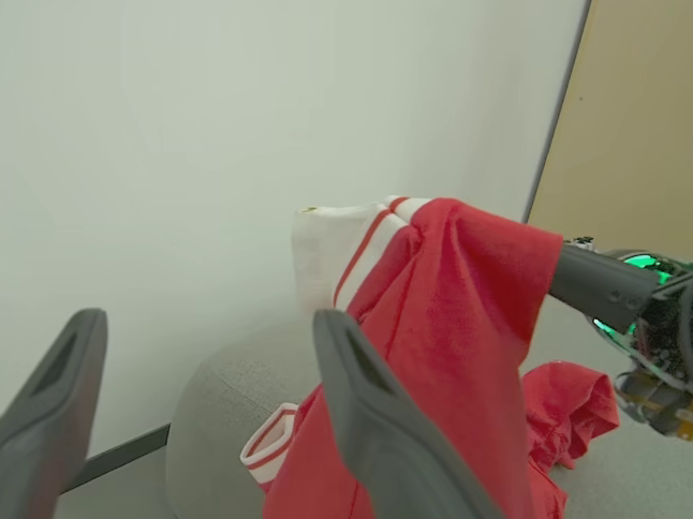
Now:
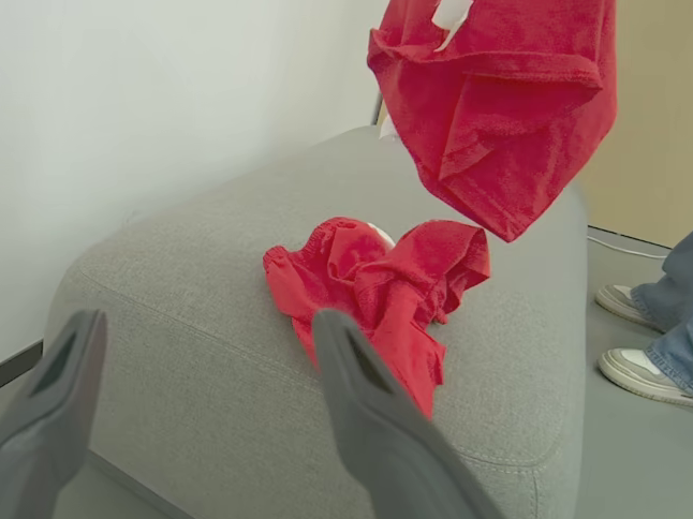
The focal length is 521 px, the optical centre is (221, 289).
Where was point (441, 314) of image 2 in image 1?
[566, 458]
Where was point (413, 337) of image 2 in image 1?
[528, 474]
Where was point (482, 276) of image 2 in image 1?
[610, 424]
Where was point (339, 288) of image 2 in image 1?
hidden
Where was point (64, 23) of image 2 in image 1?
[222, 155]
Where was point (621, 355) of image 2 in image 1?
out of view
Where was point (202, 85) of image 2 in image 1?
[337, 206]
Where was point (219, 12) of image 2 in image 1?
[358, 143]
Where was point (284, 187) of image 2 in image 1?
hidden
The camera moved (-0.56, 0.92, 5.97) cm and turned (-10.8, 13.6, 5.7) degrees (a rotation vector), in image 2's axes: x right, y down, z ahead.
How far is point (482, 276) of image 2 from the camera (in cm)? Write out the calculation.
Match in image 1: (610, 424)
Lens distortion: too large to triangulate
Estimated depth ~ 47.1 cm
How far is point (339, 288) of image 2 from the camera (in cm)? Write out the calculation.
Match in image 1: hidden, so can't triangulate
Estimated depth ~ 50.8 cm
